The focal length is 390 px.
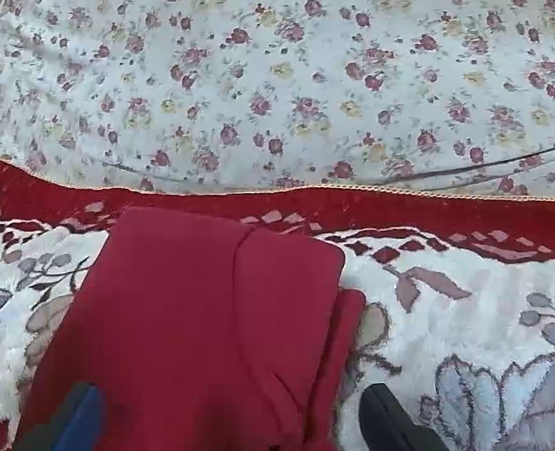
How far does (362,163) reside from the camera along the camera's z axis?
490mm

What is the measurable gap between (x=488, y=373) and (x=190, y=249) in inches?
9.19

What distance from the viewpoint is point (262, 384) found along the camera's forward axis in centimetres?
18.6

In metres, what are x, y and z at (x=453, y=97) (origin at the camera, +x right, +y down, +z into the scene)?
(0.228, -0.170, 0.450)

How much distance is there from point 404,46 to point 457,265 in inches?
12.00

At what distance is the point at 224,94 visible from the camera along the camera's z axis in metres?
0.520

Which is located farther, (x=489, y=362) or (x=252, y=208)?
(x=252, y=208)

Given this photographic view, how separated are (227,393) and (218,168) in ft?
1.306

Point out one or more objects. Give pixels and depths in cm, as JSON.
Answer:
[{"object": "plush floral blanket", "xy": [522, 325], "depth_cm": 27.0}]

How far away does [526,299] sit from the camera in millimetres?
298

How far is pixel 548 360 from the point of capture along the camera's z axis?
23.2cm

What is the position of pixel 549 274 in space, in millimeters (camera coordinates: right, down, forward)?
(280, 38, 325)

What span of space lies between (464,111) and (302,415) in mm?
428

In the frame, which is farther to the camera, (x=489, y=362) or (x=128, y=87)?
(x=128, y=87)

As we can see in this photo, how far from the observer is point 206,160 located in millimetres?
541

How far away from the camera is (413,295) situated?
311 millimetres

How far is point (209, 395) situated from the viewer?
7.20 inches

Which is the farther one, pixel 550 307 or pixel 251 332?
pixel 550 307
